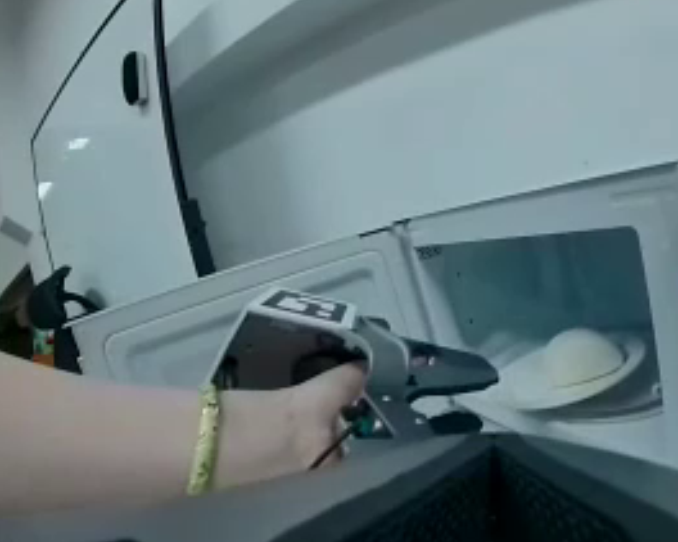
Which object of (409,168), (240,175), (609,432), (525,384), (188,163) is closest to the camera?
(609,432)

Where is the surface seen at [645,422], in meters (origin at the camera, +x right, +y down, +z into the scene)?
(0.235, 0.134, 0.239)

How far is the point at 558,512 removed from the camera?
0.224ft

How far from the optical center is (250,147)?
3.626 ft

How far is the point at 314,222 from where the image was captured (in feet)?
3.330

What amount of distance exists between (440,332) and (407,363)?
23.1 centimetres

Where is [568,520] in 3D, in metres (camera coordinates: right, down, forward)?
(0.043, 0.055, 0.065)

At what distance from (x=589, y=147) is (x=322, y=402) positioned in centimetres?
62.8

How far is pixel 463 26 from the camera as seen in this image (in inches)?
25.58

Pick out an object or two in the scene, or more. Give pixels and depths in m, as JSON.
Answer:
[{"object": "dish", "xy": [576, 360], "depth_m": 0.314}]

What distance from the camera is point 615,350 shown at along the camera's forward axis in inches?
11.97

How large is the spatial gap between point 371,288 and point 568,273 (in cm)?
31.4

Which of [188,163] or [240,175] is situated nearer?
[240,175]

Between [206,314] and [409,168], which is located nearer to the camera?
[206,314]

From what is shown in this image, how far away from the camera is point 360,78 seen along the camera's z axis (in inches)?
32.62

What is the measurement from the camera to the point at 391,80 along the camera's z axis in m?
0.781

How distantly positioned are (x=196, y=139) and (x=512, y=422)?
1244mm

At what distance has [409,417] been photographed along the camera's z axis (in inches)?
8.19
